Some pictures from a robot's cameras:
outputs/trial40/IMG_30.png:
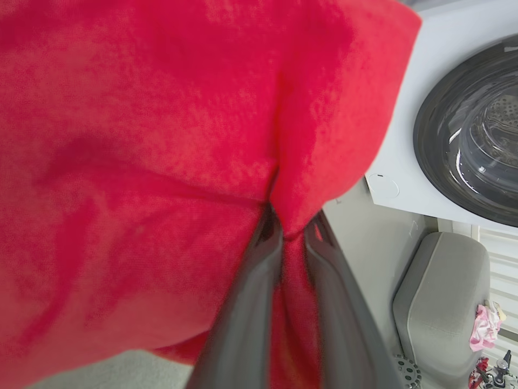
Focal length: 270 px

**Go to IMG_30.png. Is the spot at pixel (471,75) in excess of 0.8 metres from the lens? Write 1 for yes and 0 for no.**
0

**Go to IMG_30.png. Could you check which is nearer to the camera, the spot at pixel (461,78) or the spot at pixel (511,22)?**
The spot at pixel (511,22)

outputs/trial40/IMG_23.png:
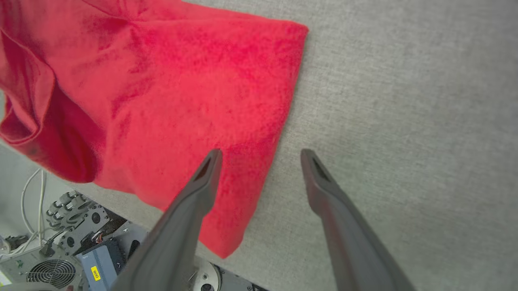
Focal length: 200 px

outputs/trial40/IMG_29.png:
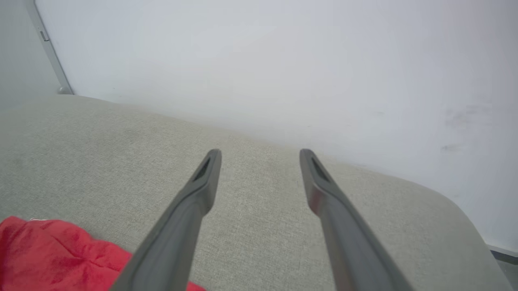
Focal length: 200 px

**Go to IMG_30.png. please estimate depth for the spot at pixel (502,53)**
0.348 metres

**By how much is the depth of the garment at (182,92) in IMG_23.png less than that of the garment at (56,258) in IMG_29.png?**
0.043 metres

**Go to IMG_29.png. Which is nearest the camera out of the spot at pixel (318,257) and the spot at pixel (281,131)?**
The spot at pixel (318,257)

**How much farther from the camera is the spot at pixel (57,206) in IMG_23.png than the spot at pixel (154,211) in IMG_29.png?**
0.136 metres

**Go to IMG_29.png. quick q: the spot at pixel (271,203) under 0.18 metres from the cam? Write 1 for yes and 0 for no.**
0

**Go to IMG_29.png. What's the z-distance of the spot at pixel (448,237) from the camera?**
0.310 metres

